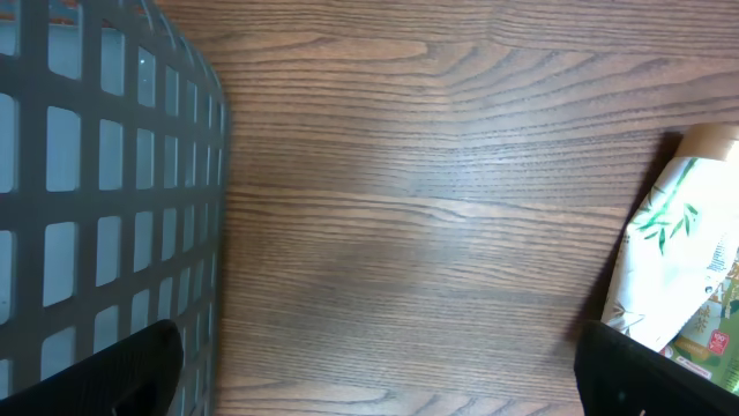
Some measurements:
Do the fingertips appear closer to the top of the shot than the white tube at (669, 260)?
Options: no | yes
no

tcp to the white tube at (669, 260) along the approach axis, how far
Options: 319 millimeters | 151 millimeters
151 millimeters

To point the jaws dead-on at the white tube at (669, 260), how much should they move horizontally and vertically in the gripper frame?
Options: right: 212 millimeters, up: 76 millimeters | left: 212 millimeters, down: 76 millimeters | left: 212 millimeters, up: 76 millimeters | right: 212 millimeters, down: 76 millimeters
right: 212 millimeters, down: 76 millimeters

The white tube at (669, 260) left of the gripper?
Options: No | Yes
No

